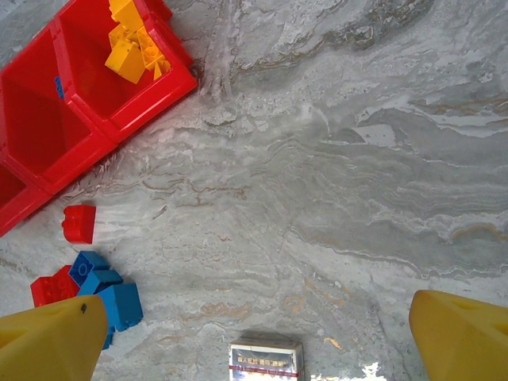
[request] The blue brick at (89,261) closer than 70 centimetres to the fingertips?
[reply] Yes
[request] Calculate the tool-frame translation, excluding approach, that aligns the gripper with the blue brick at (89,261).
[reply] 18.7 centimetres to the left, then 14.8 centimetres down
